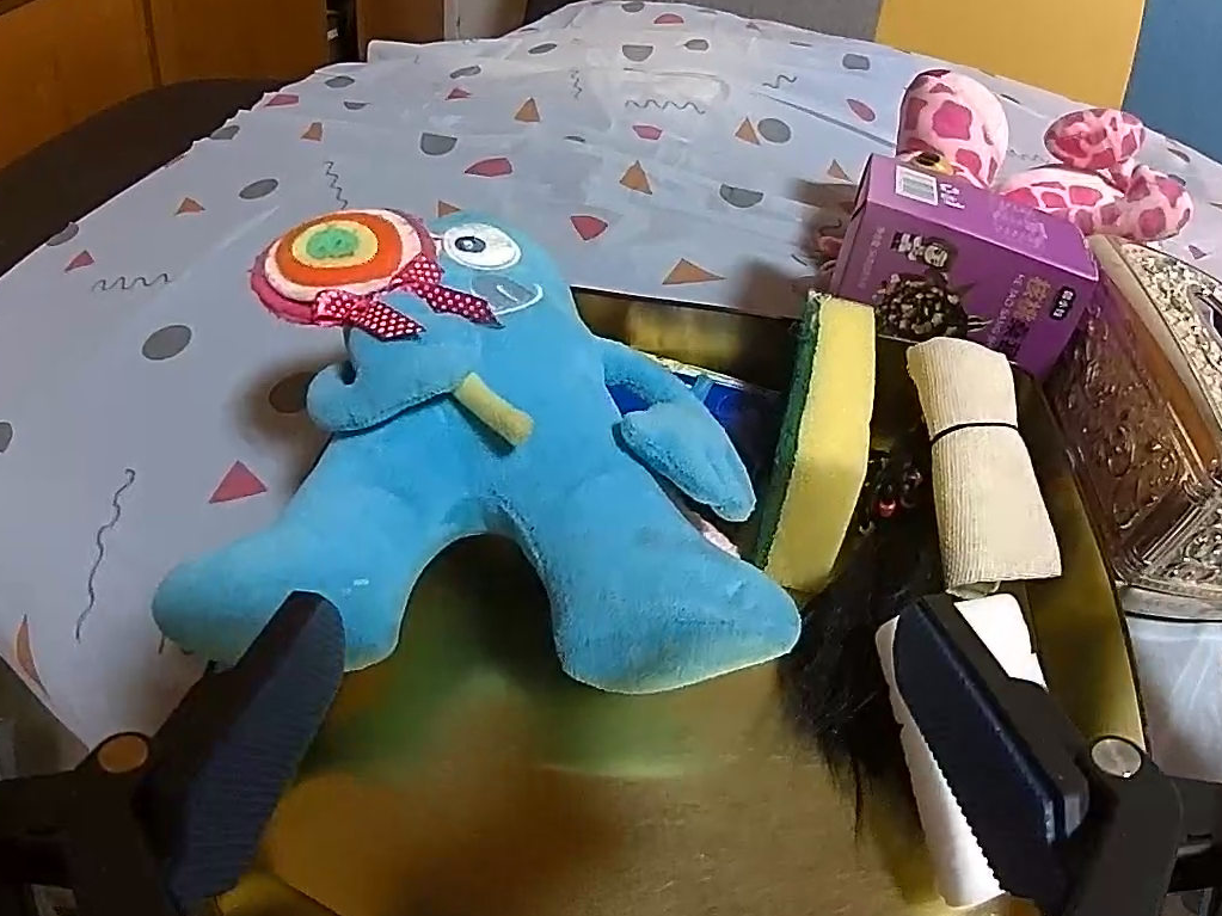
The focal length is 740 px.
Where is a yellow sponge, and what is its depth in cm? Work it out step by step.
Pixel: (822, 443)
Edge pixels: (780, 440), (868, 458)
Size in pixels = sqrt((868 - 780)**2 + (458 - 440)**2) = 90 px
True size ~ 3.0 cm
Distance = focal length * true size / size in pixels = 740 * 3.0 / 90 = 24.7 cm
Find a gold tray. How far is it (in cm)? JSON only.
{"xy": [625, 873], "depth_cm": 18.7}
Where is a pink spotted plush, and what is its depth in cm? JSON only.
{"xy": [1079, 157], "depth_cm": 38.5}
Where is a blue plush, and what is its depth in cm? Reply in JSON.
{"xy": [493, 467], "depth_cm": 20.3}
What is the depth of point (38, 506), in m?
0.262
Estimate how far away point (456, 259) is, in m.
0.240
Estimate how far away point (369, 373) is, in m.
0.192
